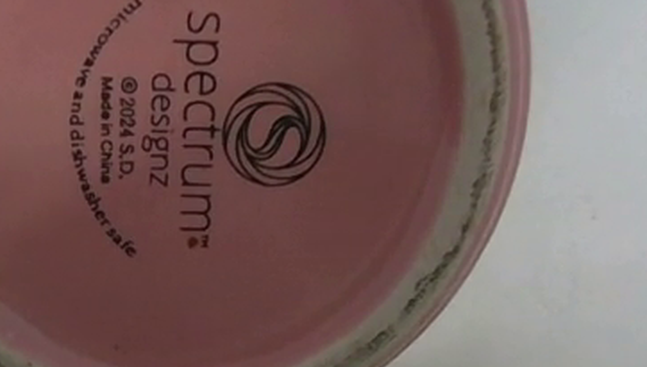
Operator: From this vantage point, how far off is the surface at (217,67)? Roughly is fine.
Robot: 0.09 meters
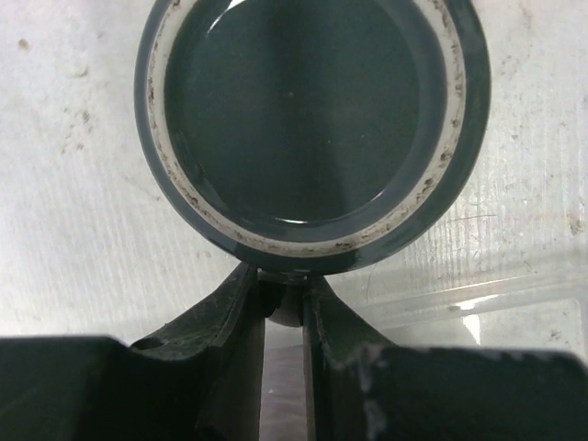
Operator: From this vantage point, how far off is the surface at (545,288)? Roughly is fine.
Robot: 0.19 meters
